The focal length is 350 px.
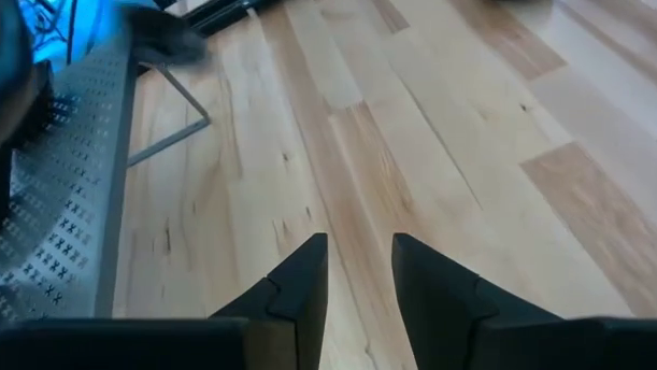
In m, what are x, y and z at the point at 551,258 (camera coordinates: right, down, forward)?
(0.155, 0.051, 0.239)

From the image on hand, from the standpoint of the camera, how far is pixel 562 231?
24.5 cm

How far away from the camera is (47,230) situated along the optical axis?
0.762 feet

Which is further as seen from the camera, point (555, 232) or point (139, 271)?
point (139, 271)

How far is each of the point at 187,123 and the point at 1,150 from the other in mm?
220

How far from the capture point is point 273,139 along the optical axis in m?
0.400

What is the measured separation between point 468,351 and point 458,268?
0.022 meters

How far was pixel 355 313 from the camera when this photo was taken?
0.268 meters

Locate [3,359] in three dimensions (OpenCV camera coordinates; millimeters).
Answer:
(-34, 18, 36)

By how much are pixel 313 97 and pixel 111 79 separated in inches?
7.99

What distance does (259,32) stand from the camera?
526mm

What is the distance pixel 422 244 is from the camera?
3.76 inches

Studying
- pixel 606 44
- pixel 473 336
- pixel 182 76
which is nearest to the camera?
pixel 473 336

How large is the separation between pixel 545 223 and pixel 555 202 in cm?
1.9

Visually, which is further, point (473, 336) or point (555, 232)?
point (555, 232)

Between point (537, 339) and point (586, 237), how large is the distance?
0.816 ft

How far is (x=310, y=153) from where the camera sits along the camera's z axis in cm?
36.8

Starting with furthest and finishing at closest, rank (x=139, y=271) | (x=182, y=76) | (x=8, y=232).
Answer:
(x=182, y=76) > (x=139, y=271) > (x=8, y=232)

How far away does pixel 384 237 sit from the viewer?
0.292 metres

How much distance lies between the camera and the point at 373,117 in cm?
36.2

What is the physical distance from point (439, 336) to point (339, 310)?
0.214m

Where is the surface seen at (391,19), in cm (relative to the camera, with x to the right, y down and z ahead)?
(7.8, -20.4, 43.2)

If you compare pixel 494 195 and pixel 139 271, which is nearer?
pixel 494 195
